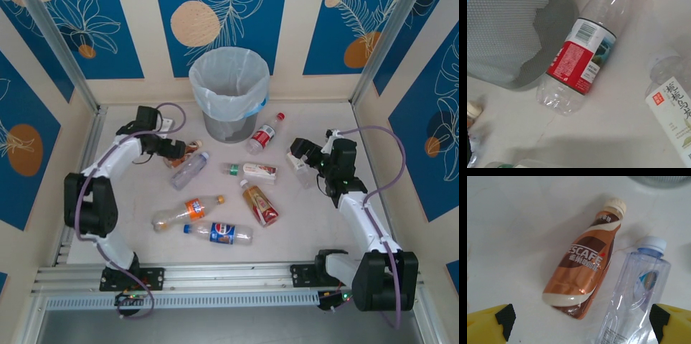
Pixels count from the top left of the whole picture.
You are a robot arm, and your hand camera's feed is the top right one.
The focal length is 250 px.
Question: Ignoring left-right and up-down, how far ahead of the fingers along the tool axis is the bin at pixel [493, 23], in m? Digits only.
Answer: 0.217

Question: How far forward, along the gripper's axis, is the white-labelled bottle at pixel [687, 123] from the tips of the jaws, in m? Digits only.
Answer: 0.093

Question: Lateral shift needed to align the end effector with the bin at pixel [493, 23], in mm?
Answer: left by 117

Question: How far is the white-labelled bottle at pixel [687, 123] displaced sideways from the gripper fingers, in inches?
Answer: right by 3.4

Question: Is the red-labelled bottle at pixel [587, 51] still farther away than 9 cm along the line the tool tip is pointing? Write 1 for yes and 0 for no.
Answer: 1

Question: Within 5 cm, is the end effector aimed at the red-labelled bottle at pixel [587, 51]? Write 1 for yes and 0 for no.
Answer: 0

